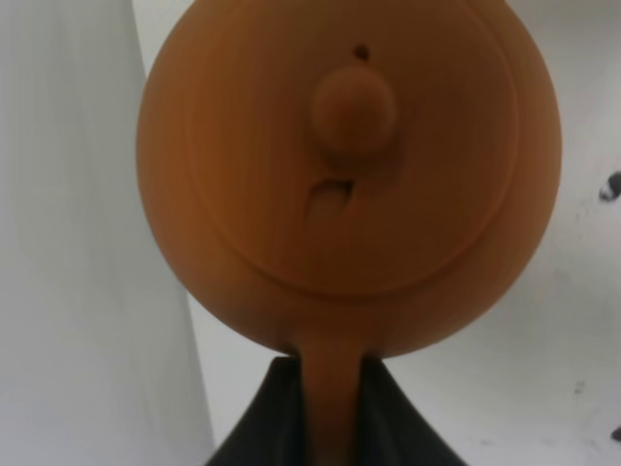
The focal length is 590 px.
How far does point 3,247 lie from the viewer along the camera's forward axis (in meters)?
0.32

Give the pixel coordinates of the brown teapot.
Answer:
(349, 175)

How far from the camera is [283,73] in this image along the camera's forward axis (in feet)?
0.33

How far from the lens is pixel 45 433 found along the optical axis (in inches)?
13.37

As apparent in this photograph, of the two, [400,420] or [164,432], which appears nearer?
[400,420]

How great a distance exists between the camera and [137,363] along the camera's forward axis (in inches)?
13.92

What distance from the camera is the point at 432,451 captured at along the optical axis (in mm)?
85

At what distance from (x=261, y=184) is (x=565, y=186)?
125mm

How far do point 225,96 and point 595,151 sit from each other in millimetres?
129

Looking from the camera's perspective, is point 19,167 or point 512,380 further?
point 19,167

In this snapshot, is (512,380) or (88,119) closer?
(512,380)

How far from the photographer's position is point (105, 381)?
0.35 metres

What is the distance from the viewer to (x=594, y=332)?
0.633 feet

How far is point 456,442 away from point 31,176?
9.84 inches

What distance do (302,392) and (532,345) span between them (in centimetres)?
13.3

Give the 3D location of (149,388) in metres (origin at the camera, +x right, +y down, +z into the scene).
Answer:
(-0.100, 0.093, 0.359)

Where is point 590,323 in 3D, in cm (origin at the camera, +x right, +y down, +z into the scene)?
(8.9, 2.9, 19.3)

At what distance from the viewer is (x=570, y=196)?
189 millimetres
